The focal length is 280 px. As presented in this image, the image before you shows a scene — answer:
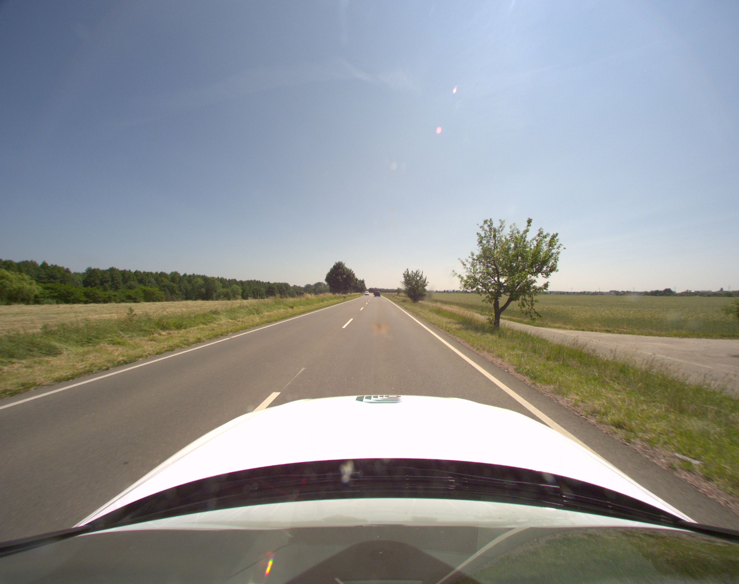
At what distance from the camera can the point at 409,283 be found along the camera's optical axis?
44532mm

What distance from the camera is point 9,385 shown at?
178 inches

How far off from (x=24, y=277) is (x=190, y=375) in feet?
267

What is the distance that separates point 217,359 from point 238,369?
1.30m

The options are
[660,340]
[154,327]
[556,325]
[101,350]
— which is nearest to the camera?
[101,350]

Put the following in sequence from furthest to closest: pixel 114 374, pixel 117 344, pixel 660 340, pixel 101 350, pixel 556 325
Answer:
pixel 556 325
pixel 660 340
pixel 117 344
pixel 101 350
pixel 114 374

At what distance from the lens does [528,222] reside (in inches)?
494

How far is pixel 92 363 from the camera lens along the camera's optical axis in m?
5.85

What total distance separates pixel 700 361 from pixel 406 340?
11.0m

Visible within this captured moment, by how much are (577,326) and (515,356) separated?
1596 cm

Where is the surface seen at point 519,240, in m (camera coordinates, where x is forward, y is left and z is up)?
(12.70, -6.65, 2.26)

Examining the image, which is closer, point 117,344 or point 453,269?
point 117,344

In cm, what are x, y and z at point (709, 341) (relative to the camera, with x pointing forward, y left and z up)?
(1408, -1703, -257)

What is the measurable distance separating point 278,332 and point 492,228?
11111 mm

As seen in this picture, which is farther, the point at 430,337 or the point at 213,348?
the point at 430,337

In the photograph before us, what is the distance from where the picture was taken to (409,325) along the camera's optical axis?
41.4 ft

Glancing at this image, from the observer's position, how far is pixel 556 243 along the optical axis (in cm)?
1227

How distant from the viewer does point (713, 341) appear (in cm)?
1398

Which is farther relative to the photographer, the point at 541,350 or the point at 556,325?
the point at 556,325

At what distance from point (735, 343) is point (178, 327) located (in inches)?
1008

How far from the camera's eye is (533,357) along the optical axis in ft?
22.7

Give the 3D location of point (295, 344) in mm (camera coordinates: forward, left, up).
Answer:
(8246, 2362, -1604)

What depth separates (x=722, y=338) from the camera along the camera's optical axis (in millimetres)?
15010
